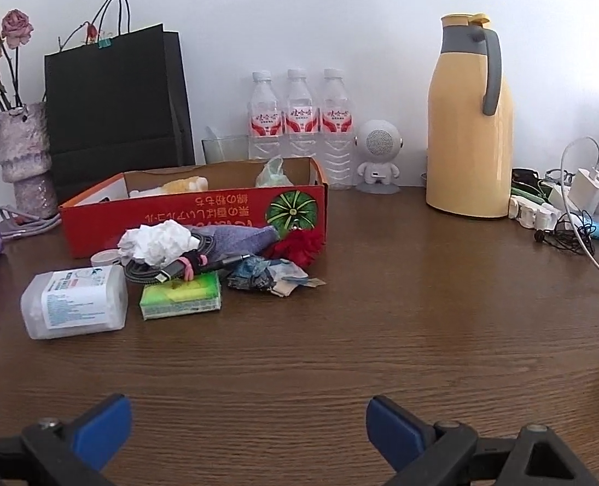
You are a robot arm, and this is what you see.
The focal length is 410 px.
Is the point at 574,270 nearer to the camera than the point at 29,52, or the other way round?
The point at 574,270
How far does the camera sit from the point at 573,329 in centimetres?
Roughly 28.4 centimetres
What is the distance between the camera and the point at 228,484 in centimetres?
Roughly 16.7 centimetres
The point at 378,177 and the point at 231,316: which is further from the camera?
The point at 378,177
